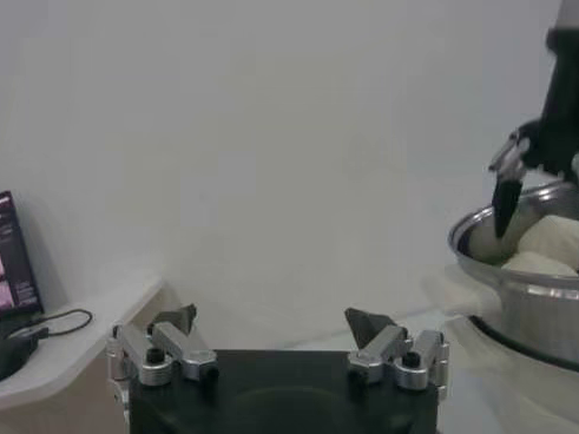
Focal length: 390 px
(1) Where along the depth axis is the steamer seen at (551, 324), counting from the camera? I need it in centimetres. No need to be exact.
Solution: about 30cm
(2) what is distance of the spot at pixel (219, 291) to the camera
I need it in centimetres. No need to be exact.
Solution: about 75cm
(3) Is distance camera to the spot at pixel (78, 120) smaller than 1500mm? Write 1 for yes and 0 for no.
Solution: 1
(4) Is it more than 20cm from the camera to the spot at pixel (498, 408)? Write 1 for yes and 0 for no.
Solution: 1
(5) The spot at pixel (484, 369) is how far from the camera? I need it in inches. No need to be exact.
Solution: about 14in
